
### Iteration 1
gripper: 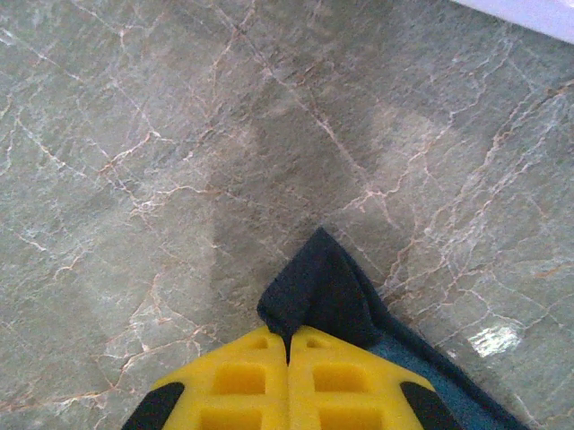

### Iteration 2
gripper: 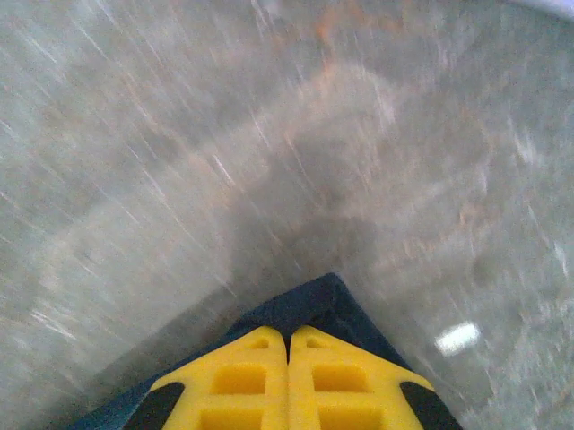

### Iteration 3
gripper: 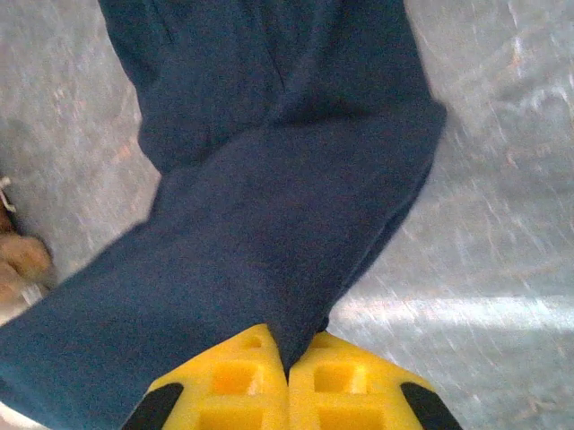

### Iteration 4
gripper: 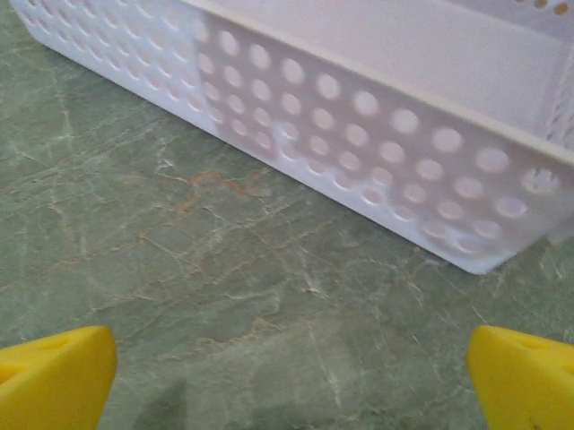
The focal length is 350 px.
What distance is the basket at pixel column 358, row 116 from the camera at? approx. 5 in
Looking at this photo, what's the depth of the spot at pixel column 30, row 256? approx. 6 in
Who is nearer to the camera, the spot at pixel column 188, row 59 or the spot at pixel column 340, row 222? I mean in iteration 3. the spot at pixel column 340, row 222
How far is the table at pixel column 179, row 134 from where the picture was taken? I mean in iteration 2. approx. 5 in
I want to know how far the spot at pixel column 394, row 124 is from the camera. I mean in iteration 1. approx. 3 in
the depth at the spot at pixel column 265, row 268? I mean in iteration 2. approx. 5 in
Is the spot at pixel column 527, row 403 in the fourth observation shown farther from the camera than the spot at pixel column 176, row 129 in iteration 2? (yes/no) no
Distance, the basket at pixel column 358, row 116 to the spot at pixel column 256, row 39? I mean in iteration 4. approx. 2 in
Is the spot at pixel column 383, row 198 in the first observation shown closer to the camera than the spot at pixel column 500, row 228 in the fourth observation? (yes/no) yes
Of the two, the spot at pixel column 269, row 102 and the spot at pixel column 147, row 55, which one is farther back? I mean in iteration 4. the spot at pixel column 147, row 55
